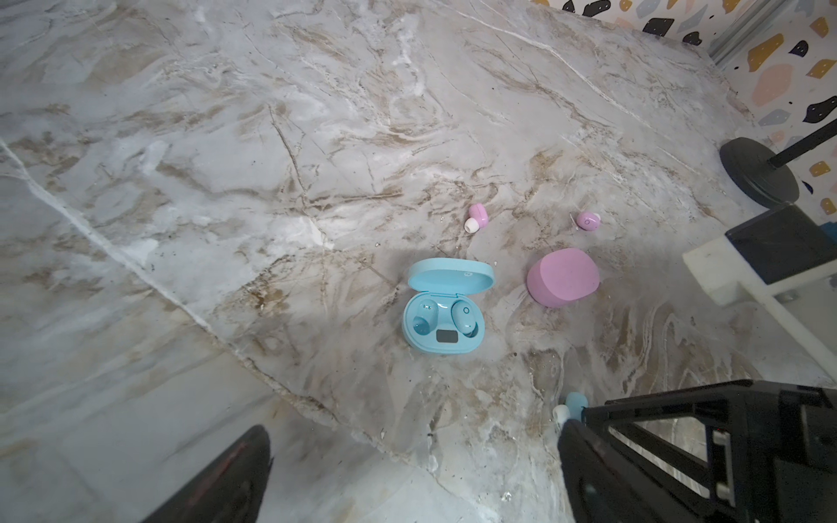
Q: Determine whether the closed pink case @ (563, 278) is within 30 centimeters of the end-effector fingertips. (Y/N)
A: Y
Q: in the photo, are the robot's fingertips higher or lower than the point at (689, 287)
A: In the photo, the robot's fingertips appear lower than the point at (689, 287).
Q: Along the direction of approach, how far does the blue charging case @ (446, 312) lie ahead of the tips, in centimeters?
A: About 11.3 centimeters, forward only.
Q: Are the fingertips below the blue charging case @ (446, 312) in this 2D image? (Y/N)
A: Y.
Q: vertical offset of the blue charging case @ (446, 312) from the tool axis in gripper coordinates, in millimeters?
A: Go 27 millimeters down.
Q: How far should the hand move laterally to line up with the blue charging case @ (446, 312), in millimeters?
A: 26 millimeters to the right or so.
